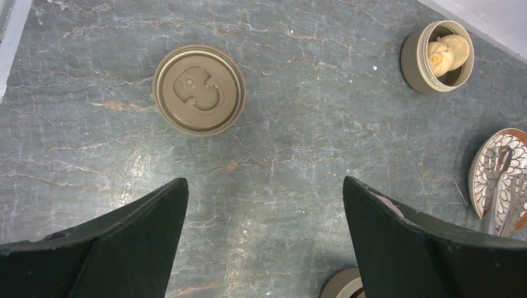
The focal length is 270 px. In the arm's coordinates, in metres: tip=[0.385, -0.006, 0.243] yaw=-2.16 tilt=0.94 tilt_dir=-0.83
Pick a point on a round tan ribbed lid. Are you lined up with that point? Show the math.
Round tan ribbed lid: at (198, 77)
Spot straight below the gripper: (212, 166)
Error right in the image: about -0.020 m
Error up in the image: about 0.118 m
Image right, in the arm's axes = (cos(yaw), sin(yaw)) = (cos(-2.16), sin(-2.16)) = (-0.556, -0.831)
Image up, in the arm's axes = (-sin(yaw), cos(yaw)) = (0.831, -0.556)
Move = error right * image right + error up * image up = -0.020 * (-0.556, -0.831) + 0.118 * (0.831, -0.556) = (0.109, -0.049) m
Goal = tip + move = (0.385, -0.006) + (0.109, -0.049) = (0.494, -0.055) m
Length of the move = sqrt(0.109^2 + (-0.049)^2) = 0.120 m
Lined up (within 0.02 m)? 0.120 >= 0.02, so no
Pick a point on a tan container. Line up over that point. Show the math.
Tan container: at (419, 77)
Spot straight below the gripper: (212, 166)
Error right in the image: about 0.331 m
Error up in the image: about 0.143 m
Image right, in the arm's axes = (cos(yaw), sin(yaw)) = (cos(-2.16), sin(-2.16)) = (-0.556, -0.831)
Image up, in the arm's axes = (-sin(yaw), cos(yaw)) = (0.831, -0.556)
Move = error right * image right + error up * image up = 0.331 * (-0.556, -0.831) + 0.143 * (0.831, -0.556) = (-0.065, -0.355) m
Goal = tip + move = (0.385, -0.006) + (-0.065, -0.355) = (0.320, -0.361) m
Length of the move = sqrt((-0.065)^2 + (-0.355)^2) = 0.361 m
Lined up already (within 0.02 m)? 0.361 >= 0.02, so no
